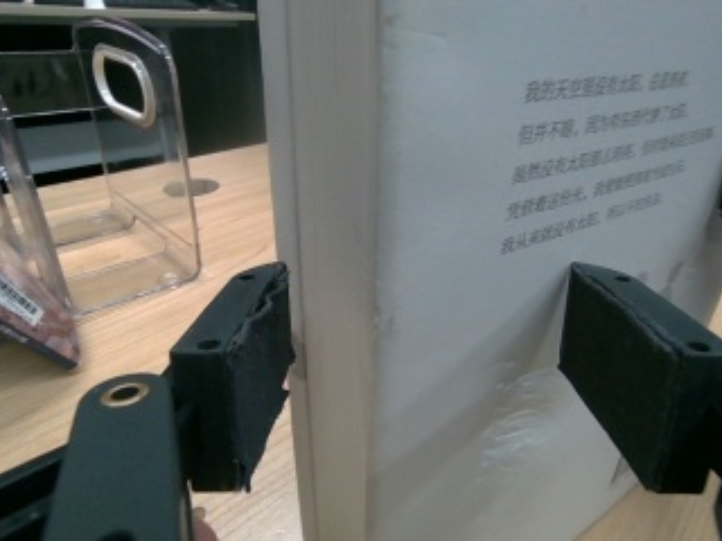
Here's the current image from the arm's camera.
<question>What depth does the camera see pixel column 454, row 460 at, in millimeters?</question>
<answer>~96 millimeters</answer>
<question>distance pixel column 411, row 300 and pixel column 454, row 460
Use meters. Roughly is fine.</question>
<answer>~0.04 meters</answer>
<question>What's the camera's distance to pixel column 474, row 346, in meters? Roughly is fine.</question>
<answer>~0.09 meters</answer>
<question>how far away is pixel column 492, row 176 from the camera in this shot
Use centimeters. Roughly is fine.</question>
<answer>~7 centimeters</answer>
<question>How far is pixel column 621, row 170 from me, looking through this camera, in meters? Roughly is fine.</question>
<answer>~0.09 meters</answer>
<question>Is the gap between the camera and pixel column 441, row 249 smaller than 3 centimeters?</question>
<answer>no</answer>
